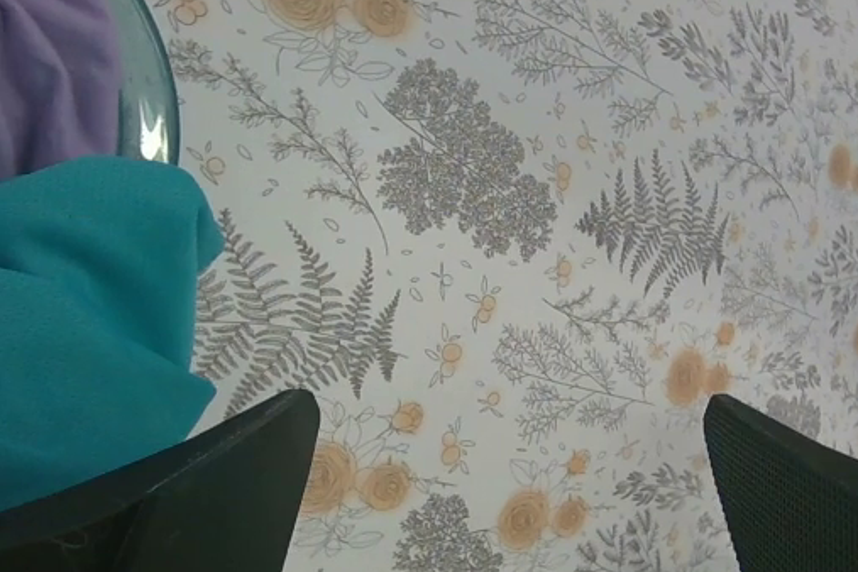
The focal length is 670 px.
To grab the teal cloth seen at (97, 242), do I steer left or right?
I'm going with left.
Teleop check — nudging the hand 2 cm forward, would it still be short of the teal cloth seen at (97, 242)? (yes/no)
Yes.
